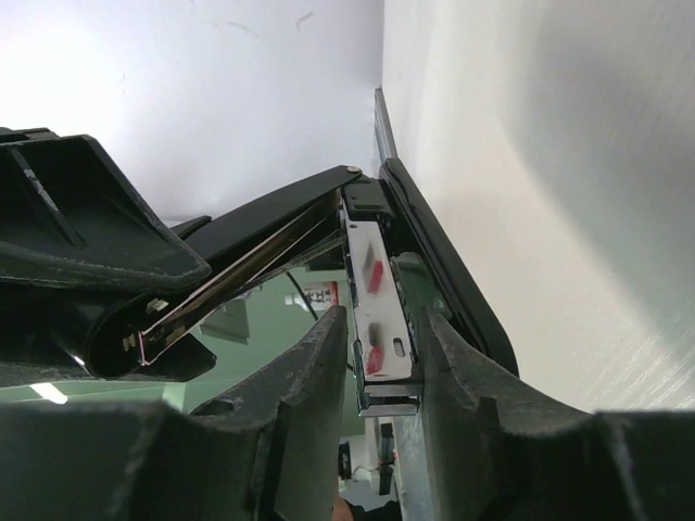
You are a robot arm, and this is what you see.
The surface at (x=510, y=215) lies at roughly 0.24 m from the camera.
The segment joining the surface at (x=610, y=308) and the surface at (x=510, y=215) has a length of 0.09 m.
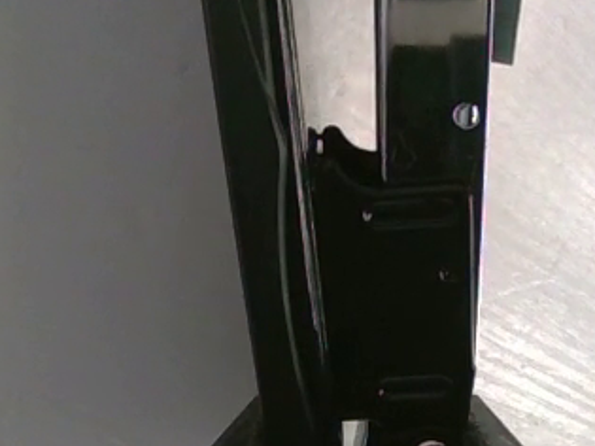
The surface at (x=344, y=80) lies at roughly 0.14 m from the camera.
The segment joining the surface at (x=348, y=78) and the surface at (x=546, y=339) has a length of 0.08 m.
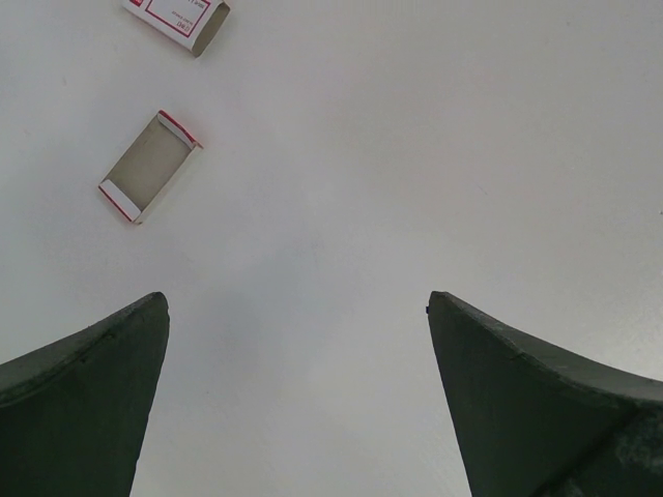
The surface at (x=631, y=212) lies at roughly 0.24 m from the camera.
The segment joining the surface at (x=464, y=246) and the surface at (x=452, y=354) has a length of 0.14 m.
